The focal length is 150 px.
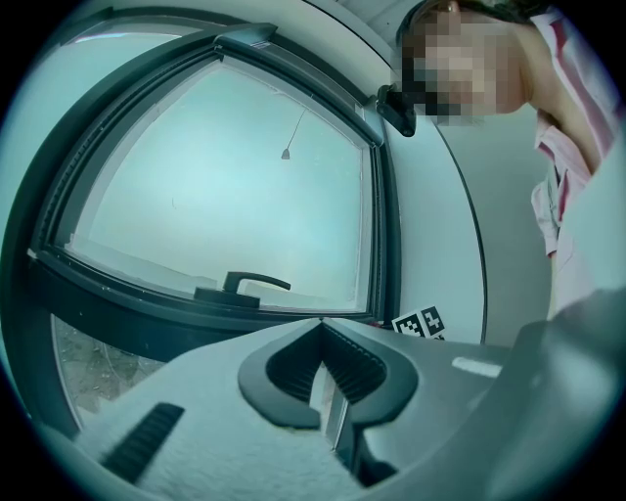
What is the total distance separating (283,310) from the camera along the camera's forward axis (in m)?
0.294

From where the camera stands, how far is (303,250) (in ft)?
1.267

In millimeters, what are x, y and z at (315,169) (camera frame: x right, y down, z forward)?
(-4, -257, 449)

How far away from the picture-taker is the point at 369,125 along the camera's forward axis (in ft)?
1.801

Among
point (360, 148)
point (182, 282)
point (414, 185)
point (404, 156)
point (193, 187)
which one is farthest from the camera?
point (360, 148)

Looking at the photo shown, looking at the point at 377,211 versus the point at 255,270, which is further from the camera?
the point at 377,211

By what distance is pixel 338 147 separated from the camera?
0.544m

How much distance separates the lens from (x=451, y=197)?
0.385 m

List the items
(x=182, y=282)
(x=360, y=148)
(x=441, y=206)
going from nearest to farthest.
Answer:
1. (x=182, y=282)
2. (x=441, y=206)
3. (x=360, y=148)

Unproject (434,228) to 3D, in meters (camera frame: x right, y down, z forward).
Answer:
(0.397, -0.067, 0.419)

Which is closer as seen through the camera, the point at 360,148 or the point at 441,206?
the point at 441,206

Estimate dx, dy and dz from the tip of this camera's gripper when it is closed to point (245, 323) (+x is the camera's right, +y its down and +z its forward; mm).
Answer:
(-126, 72, 108)

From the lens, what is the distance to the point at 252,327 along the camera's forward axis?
0.223 metres

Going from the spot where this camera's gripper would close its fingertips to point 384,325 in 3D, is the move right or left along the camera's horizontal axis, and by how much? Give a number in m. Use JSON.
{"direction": "right", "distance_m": 0.206}

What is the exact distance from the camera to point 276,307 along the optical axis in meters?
0.303

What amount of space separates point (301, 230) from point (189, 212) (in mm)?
264

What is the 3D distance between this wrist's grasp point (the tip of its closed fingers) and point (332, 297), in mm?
327

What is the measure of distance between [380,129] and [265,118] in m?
0.644

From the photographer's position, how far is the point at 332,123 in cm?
52.9

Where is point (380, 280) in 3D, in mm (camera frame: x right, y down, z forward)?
(200, 101, 442)

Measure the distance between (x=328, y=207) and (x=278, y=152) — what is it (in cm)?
22.6

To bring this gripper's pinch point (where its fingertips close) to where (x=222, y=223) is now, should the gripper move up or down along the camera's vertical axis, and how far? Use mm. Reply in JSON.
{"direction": "up", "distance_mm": 105}

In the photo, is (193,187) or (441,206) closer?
(193,187)

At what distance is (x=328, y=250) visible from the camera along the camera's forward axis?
1.433 ft

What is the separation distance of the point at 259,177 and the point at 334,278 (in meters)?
0.345

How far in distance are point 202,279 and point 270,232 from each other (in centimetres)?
17.6

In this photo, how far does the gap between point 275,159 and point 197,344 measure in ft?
1.476
